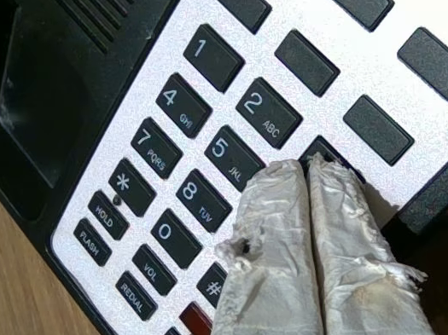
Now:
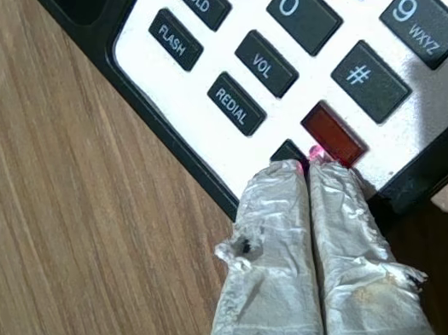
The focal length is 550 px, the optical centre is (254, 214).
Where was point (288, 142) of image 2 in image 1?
[172, 329]
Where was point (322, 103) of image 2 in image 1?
[194, 303]
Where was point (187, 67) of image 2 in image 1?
[102, 263]
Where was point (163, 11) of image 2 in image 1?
[82, 220]
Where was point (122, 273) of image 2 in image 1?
out of view
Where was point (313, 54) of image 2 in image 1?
[185, 266]
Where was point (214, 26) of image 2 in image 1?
[117, 237]
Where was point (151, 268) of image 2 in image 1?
out of view
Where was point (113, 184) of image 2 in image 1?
[65, 330]
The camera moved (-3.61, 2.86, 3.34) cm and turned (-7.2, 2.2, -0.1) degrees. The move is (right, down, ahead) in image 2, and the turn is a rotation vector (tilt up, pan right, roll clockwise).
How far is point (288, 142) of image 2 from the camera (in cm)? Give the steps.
In image 1: (172, 329)
Lens distortion: small
Corrected for the turn = (172, 329) rotated by (7.2, -2.2, 0.1) degrees = (152, 259)
Disparity in x = 152 - 288 = -136 px
Pixels from centre = 152 - 254 = -102 px
Depth = (focal length · move right - pixels from centre · move ahead) / disparity = (550 · (-3.61) - (-102) · 3.34) / (-136) = (-1985.5 - (-340.68)) / (-136) = -1644.82 / (-136) = 12.1 cm
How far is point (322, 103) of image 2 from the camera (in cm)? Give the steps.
In image 1: (194, 303)
Lens distortion: small
Corrected for the turn = (194, 303) rotated by (7.2, -2.2, 0.1) degrees = (173, 233)
Disparity in x = 173 - 322 = -149 px
Pixels from centre = 173 - 254 = -81 px
Depth = (focal length · move right - pixels from centre · move ahead) / disparity = (550 · (-3.61) - (-81) · 3.34) / (-149) = (-1985.5 - (-270.54)) / (-149) = -1714.96 / (-149) = 11.5 cm
